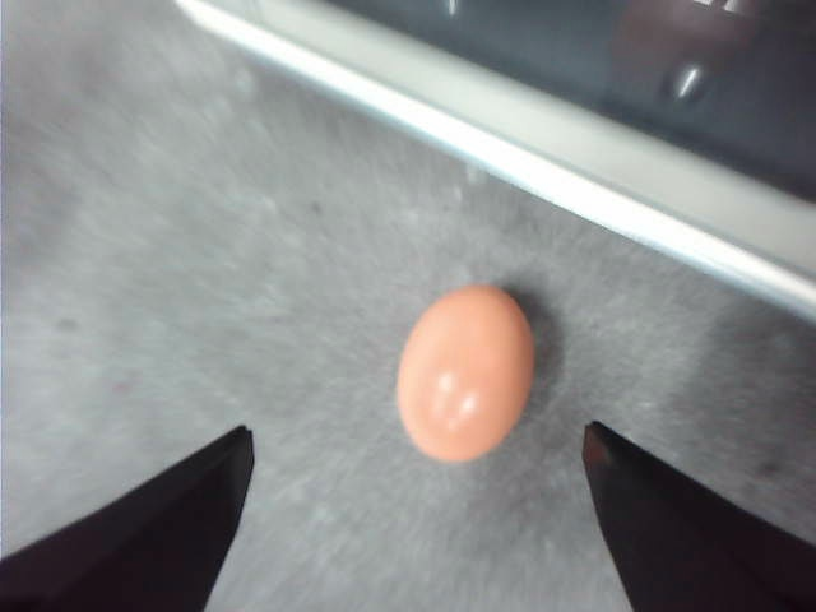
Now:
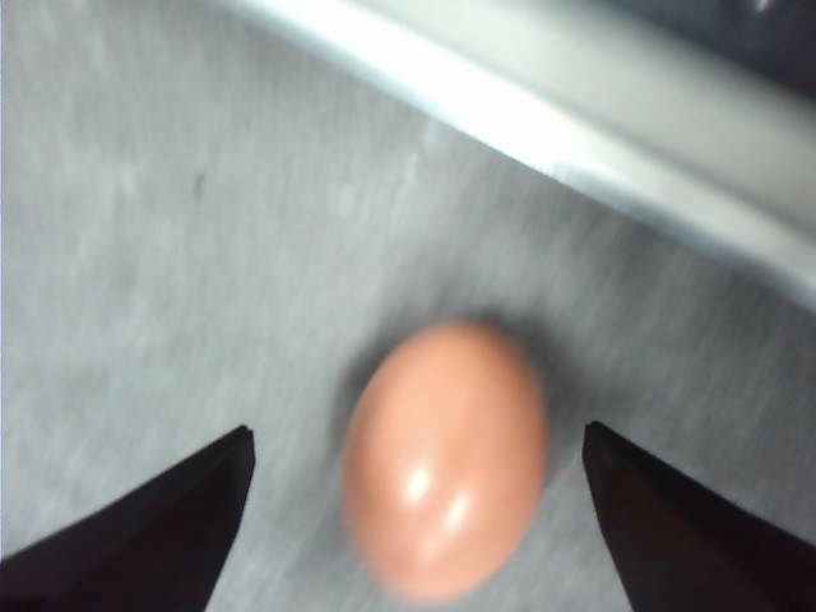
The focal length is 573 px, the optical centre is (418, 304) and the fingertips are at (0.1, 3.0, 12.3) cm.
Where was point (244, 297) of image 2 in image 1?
[341, 282]
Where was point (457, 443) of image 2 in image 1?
[471, 360]
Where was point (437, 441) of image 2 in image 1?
[459, 359]
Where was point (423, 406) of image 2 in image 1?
[450, 337]
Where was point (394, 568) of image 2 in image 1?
[431, 437]
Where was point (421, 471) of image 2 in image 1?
[448, 377]
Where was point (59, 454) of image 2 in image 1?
[210, 387]
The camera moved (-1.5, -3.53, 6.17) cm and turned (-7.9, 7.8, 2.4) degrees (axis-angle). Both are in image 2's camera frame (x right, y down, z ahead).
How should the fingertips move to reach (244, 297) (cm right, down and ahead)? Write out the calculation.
Same point in image 1: (341, 282)
Lens distortion: small
Corrected for the turn = (341, 282) rotated by (7.9, -7.8, -2.4) degrees = (255, 205)
Parallax in y = 205 - 297 = -92 px
Pixels from centre = 205 - 304 = -99 px
Depth = (focal length * move down - pixels from centre * move ahead) / parallax = (573 * (-3.53) - (-99) * 6.17) / (-92) = (-2022.69 - (-610.83)) / (-92) = -1411.86 / (-92) = 15.3 cm
Right of the camera = (x - centre x) * depth / focal length = (244 - 418) * 15.3 / 573 = -4.6 cm
Down from the camera = (y - centre y) * depth / focal length = (297 - 304) * 15.3 / 573 = -0.2 cm
From the fingertips = (right, down, depth) - fingertips = (-4.6, -0.2, 15.3) - (0.1, 3.0, 12.3) = (-4.7, -3.2, 3.0) cm
Is that point where the fingertips would close? no
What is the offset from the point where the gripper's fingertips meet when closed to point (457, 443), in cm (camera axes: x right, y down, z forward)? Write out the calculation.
Same point in image 1: (471, 360)
Lens distortion: small
Corrected for the turn = (471, 360) rotated by (7.9, -7.8, -2.4) degrees = (393, 280)
Parallax in y = 280 - 443 = -163 px
Pixels from centre = 280 - 304 = -24 px
Depth = (focal length * move down - pixels from centre * move ahead) / parallax = (573 * (-3.53) - (-24) * 6.17) / (-163) = (-2022.69 - (-148.08)) / (-163) = -1874.61 / (-163) = 11.5 cm
Right of the camera = (x - centre x) * depth / focal length = (457 - 418) * 11.5 / 573 = 0.8 cm
Down from the camera = (y - centre y) * depth / focal length = (443 - 304) * 11.5 / 573 = 2.8 cm
From the fingertips = (right, down, depth) - fingertips = (0.8, 2.8, 11.5) - (0.1, 3.0, 12.3) = (0.7, -0.2, -0.8) cm
Is that point where the fingertips would close? yes
